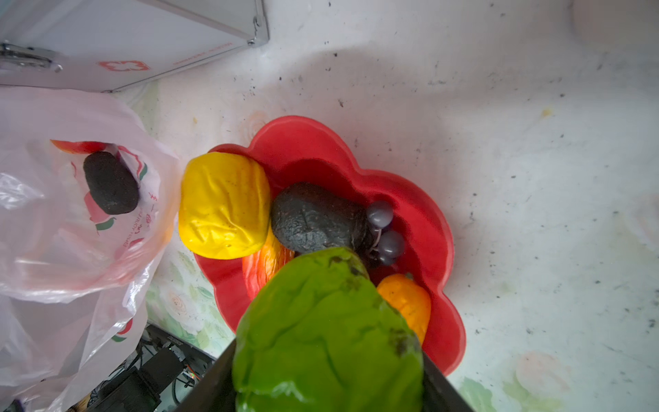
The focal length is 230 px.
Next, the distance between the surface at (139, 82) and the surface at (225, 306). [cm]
About 24.5 centimeters.
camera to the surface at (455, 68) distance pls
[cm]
The surface at (455, 68) sits about 14.2 centimeters away.
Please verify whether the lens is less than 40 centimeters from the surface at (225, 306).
Yes
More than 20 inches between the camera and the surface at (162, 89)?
No
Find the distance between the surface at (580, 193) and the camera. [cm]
Looks like 13.7 centimeters.
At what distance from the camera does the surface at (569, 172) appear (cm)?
13.6 centimeters from the camera.
